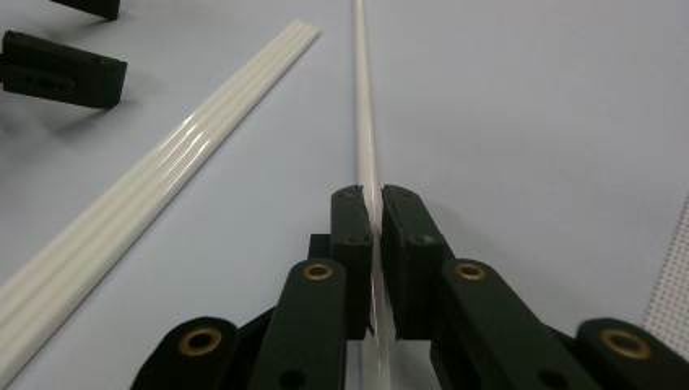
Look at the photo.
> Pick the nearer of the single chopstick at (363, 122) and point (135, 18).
the single chopstick at (363, 122)
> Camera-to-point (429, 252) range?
7.2 cm
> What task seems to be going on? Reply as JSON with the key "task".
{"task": "picking up or placing a thin white rod"}
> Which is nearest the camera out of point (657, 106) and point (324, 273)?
point (324, 273)
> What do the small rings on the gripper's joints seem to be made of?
brass-coloured metal
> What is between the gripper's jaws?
a thin white rod
